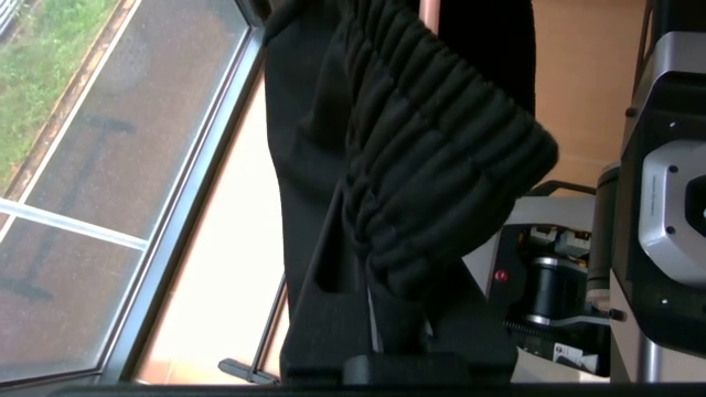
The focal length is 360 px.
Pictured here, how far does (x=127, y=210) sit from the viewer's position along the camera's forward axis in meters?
1.04

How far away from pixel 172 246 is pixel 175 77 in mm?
532

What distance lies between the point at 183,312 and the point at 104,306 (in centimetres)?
21.9

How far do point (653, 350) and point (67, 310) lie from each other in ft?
3.86

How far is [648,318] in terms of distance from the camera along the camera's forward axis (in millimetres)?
306

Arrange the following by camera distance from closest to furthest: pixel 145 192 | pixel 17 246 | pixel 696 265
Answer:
pixel 696 265 → pixel 17 246 → pixel 145 192

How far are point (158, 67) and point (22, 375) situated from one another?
0.85 m

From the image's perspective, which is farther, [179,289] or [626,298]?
[179,289]

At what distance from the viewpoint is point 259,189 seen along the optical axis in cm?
126.1

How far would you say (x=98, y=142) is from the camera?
899 millimetres

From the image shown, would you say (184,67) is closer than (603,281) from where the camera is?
No

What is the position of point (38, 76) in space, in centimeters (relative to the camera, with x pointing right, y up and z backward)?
(-65.4, 25.6, -74.8)

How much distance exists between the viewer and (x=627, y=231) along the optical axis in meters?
0.35

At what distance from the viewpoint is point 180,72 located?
43.70 inches

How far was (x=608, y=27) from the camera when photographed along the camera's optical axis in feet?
4.46

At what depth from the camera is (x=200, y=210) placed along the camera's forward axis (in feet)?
4.10

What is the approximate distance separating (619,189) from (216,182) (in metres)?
1.18

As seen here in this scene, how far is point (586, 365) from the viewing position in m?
0.82

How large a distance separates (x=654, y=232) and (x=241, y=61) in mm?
1354

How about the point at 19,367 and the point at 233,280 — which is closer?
the point at 19,367

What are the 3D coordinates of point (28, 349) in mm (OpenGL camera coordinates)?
(-760, -356, -843)

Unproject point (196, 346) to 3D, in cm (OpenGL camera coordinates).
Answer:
(-47.6, -46.1, -111.2)

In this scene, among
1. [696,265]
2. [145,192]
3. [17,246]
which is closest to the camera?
[696,265]
